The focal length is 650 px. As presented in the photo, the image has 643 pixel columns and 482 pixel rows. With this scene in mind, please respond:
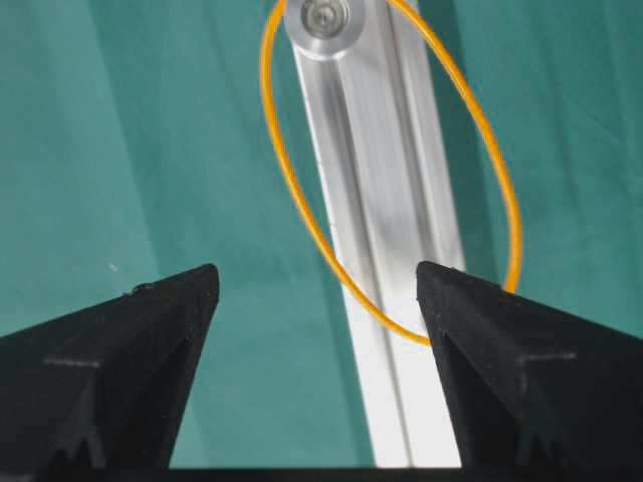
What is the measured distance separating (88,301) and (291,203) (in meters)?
0.120

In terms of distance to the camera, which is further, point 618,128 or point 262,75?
point 618,128

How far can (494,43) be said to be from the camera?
324 mm

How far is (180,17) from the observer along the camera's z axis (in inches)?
12.58

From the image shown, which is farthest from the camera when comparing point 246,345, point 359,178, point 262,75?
point 246,345

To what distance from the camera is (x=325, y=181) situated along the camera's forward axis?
1.022ft

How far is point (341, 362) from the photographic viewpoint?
1.162ft

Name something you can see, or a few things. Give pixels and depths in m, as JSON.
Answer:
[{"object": "rail", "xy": [378, 200], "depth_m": 0.314}, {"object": "shaft", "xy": [319, 22], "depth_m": 0.258}, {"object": "rubber", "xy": [292, 185], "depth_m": 0.276}]

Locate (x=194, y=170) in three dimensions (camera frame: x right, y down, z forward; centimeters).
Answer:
(-6.3, -4.1, 33.5)

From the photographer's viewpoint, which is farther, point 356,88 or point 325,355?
point 325,355

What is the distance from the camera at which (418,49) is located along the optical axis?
0.300m

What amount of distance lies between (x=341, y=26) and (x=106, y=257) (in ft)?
0.569

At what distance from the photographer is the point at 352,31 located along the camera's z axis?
10.19 inches

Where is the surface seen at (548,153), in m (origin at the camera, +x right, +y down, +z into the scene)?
(0.119, -0.050, 0.336)

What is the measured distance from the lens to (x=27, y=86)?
1.065 feet

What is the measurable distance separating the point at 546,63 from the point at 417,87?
0.243 feet

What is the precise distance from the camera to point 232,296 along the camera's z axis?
1.140 ft

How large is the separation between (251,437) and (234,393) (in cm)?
2.8
